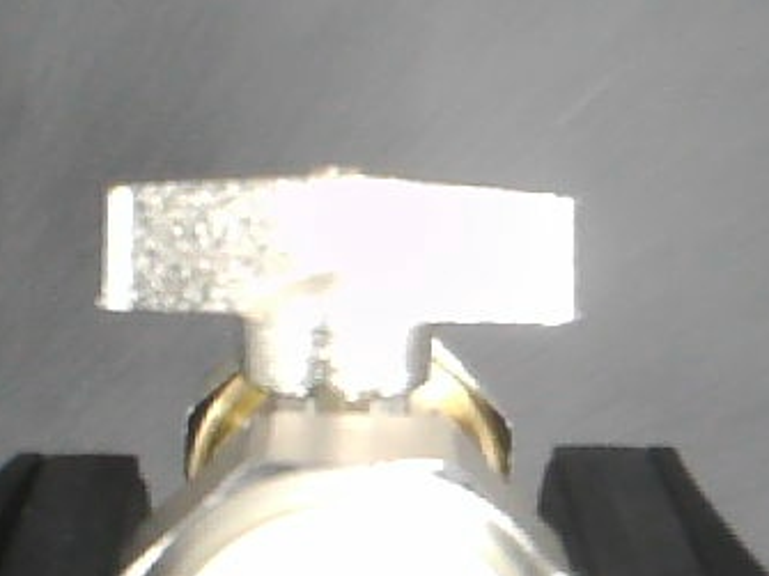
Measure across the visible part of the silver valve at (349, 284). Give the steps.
True span ≈ 4.8 cm
Endpoints: (103, 271), (575, 296)
Span in pixels = √((575 - 103)² + (296 - 271)²) = 473 px
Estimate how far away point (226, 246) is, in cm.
10.6
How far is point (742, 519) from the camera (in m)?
0.27
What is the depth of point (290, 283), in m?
0.10
